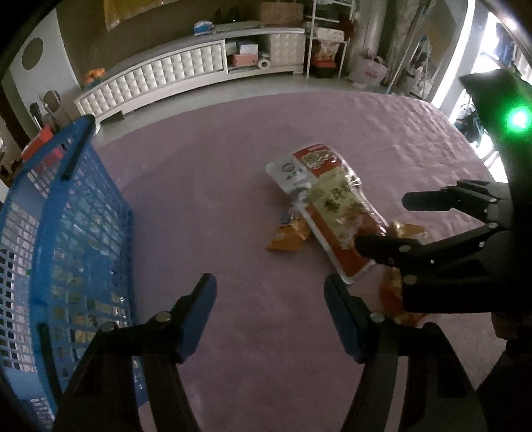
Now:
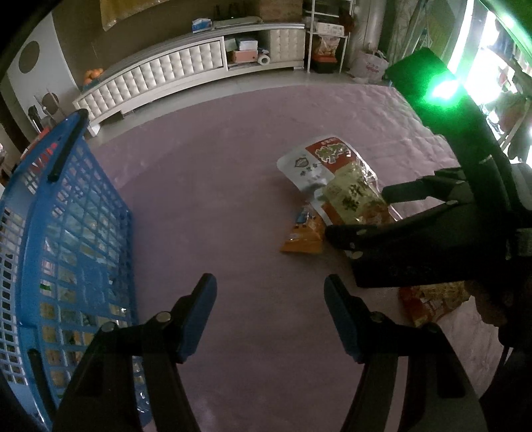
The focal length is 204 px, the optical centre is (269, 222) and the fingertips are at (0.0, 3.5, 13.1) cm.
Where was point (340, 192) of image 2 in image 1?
[323, 195]
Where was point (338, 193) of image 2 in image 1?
[321, 196]
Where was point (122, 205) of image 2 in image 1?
[123, 204]
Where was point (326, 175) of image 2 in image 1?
[311, 179]
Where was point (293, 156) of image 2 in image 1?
[281, 161]
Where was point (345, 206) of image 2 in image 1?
[327, 208]
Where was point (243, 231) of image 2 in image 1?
[234, 230]
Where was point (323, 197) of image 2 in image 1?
[307, 200]
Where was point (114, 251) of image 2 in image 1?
[116, 245]
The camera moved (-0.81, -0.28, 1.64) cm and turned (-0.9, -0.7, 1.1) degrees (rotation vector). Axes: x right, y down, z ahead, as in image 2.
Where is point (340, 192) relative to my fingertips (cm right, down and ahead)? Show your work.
Same point in image 1: (323, 195)
Lens distortion: small
Without the rotation = (323, 195) rotated by (0.9, 0.7, -1.1) degrees = (325, 191)
Parallax in x = 325 - 340 = -15 px
Pixels from centre = 325 - 269 = 56 px
Depth = (focal length · move right - pixels from centre · move ahead) / parallax = (204 · (-0.81) - 56 · 1.64) / (-15) = (-165.24 - 91.84) / (-15) = -257.08 / (-15) = 17.1 cm
Right of the camera ≈ 6.3 cm
Down from the camera ≈ -2.7 cm
Offset = (right, down, depth) - fingertips = (6.3, -2.7, 17.1) - (0.0, 3.5, 13.1) = (6.3, -6.2, 4.0) cm
Between the fingers? no
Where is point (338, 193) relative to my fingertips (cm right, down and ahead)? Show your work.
Same point in image 1: (321, 196)
Lens distortion: too large to triangulate
Estimated depth ≈ 16.1 cm
Right of the camera ≈ 5.8 cm
Down from the camera ≈ -2.4 cm
Offset = (right, down, depth) - fingertips = (5.8, -2.4, 16.1) - (0.0, 3.5, 13.1) = (5.8, -5.9, 3.0) cm
Between the fingers? no
